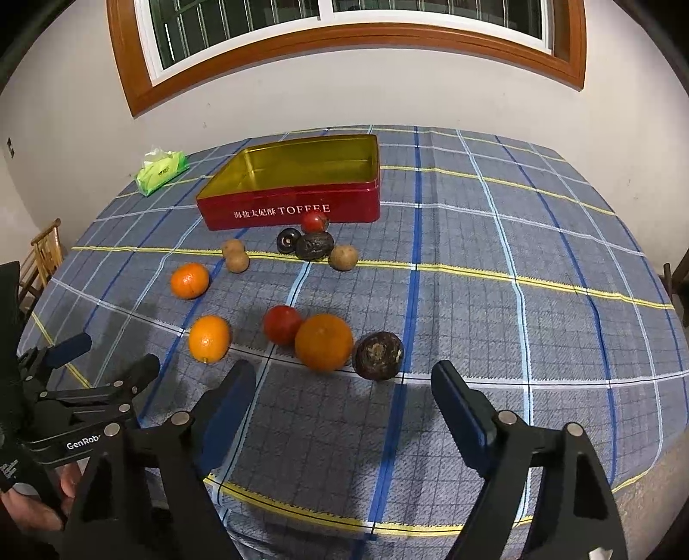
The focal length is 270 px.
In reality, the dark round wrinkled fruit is 3cm wide.
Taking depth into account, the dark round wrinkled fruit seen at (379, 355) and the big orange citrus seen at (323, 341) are 4cm apart.
